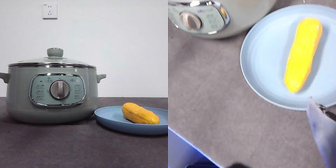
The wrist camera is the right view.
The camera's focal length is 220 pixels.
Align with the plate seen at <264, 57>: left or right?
Right.
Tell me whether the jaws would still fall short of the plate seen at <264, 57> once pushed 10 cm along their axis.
Yes.
